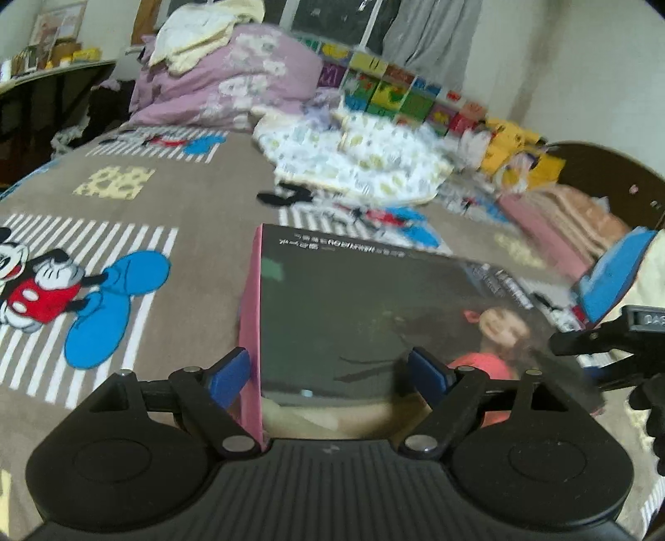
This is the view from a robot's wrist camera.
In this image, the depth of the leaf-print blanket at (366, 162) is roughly 78.7 centimeters.
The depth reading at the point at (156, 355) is 24.9 centimeters.
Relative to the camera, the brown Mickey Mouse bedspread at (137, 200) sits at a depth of 44.1 centimeters.
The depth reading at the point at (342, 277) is 19.6 centimeters.
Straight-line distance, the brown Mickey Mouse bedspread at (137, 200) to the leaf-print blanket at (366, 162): 57.2 centimeters.
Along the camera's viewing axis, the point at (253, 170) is 65.7 centimeters out.
